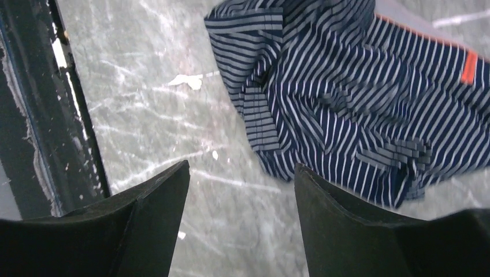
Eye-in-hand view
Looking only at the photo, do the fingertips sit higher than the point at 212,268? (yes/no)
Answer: Yes
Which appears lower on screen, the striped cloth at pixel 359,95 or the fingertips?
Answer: The fingertips
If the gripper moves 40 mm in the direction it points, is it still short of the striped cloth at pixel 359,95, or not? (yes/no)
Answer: Yes
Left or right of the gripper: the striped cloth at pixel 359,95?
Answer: Right
